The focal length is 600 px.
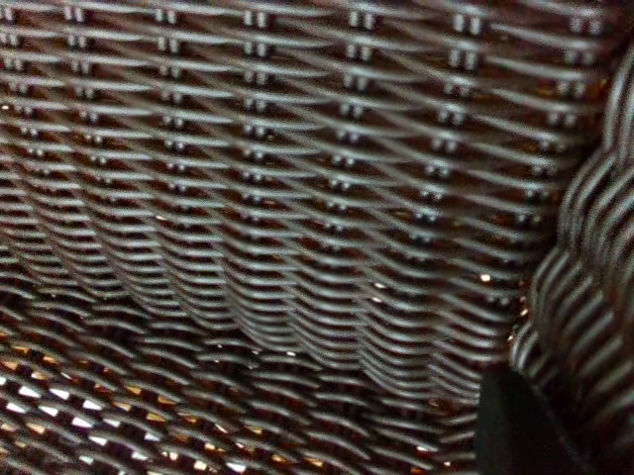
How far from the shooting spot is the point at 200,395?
18.2 centimetres

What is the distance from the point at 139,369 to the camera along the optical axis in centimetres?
18.8

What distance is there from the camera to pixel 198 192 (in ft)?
0.498

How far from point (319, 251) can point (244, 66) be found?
4.7cm

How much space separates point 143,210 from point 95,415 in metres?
0.071

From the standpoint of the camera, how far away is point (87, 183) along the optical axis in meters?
0.156

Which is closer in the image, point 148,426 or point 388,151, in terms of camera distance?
point 388,151

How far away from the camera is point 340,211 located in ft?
0.462

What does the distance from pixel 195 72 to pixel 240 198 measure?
0.103ft

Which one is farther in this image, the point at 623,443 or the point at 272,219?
the point at 272,219

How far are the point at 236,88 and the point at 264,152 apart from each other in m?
0.015

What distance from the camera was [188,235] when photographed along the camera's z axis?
15.7cm

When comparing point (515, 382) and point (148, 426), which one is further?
point (148, 426)

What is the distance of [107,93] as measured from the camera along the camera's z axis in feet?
0.468

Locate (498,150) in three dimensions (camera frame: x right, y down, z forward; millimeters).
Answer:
(38, -19, 123)

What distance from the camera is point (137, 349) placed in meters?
0.190

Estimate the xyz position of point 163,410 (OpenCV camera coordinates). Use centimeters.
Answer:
(-4.4, 5.1, 18.2)

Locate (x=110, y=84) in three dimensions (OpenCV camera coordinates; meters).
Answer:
(-0.047, -0.037, 0.141)

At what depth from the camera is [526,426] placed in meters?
0.098

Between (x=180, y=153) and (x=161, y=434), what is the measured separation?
86mm

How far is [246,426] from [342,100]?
10.0 cm
